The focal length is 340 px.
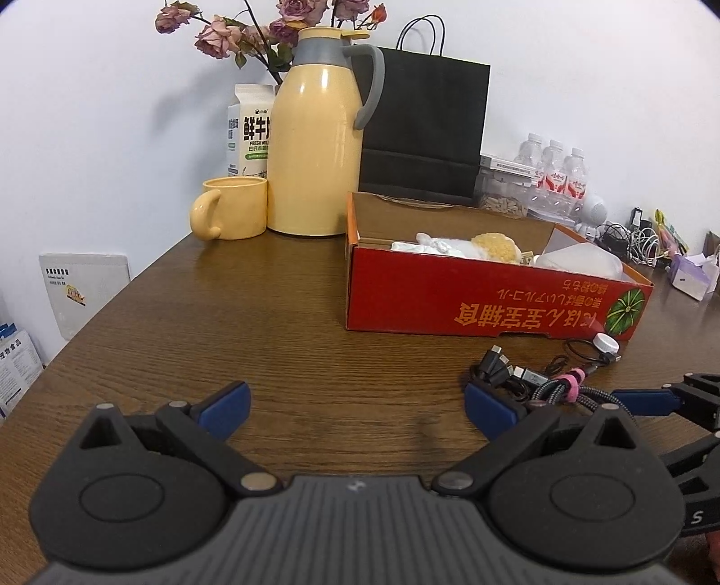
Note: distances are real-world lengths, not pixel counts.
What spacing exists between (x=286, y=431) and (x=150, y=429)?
0.339 feet

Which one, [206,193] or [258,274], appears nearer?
[258,274]

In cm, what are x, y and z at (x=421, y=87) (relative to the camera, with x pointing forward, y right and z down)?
(50.0, 11.3, -37.7)

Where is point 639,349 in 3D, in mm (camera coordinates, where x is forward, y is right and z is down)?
(274, 314, 55)

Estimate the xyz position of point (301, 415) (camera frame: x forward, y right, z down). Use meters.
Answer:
(0.185, -0.033, 0.066)

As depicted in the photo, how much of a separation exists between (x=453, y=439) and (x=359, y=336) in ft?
0.373

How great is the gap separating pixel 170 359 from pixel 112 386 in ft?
0.163

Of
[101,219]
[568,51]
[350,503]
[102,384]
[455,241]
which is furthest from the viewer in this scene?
[101,219]

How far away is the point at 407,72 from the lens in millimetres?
489

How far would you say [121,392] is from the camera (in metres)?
0.176

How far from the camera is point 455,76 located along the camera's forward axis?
48.1 centimetres

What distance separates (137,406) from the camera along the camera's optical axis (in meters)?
0.169

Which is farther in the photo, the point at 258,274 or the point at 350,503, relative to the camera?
the point at 258,274

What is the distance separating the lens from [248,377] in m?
0.208

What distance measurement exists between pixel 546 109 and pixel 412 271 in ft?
2.211

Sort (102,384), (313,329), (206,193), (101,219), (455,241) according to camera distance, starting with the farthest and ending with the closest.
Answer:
(101,219), (206,193), (455,241), (313,329), (102,384)

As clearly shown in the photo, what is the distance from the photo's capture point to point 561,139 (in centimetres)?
62.0

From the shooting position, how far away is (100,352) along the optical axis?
0.670ft

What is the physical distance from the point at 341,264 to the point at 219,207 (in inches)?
7.37

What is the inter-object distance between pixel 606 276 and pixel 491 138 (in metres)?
0.502

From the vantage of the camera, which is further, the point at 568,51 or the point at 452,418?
the point at 568,51

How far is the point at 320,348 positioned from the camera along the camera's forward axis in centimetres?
24.4

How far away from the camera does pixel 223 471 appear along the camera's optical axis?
6.1 cm
